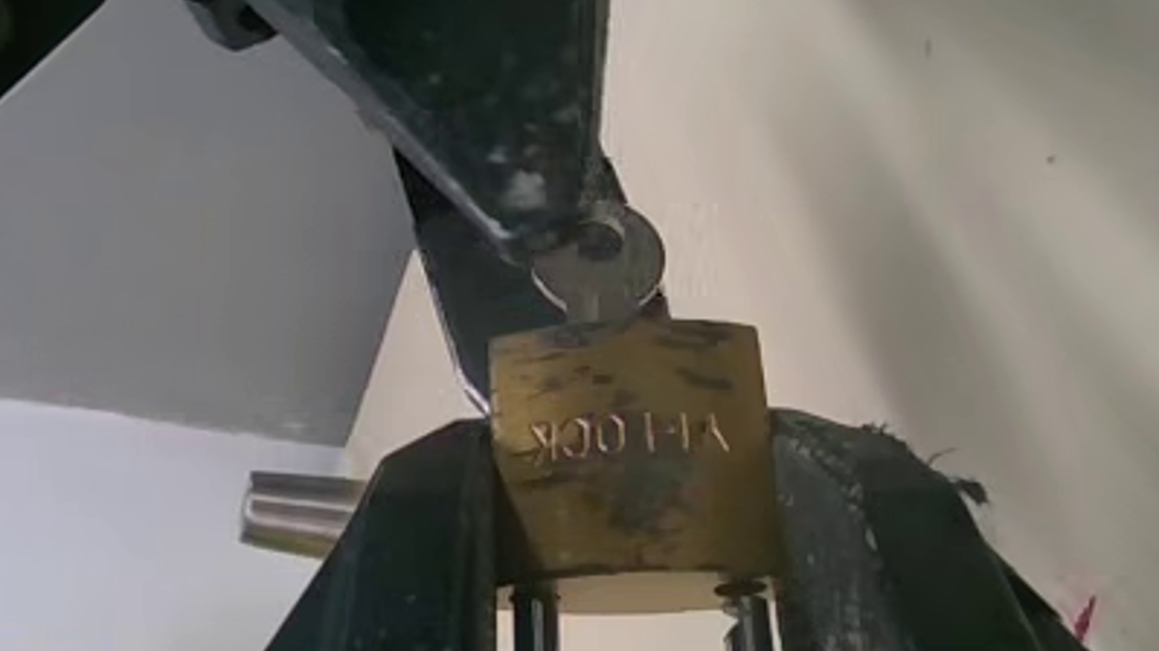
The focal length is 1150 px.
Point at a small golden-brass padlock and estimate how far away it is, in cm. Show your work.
Position in the image: (631, 428)
Opposite edges: (621, 323), (649, 612)
Span in the image = sqrt((649 - 621)^2 + (612 - 323)^2) = 290 px
Actual span ≈ 2.5 cm
Distance from the camera = focal length * actual span / span in the image = 1150 * 2.5 / 290 = 9.9 cm
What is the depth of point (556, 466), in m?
0.093
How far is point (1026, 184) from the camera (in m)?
0.178
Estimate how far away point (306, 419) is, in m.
0.893
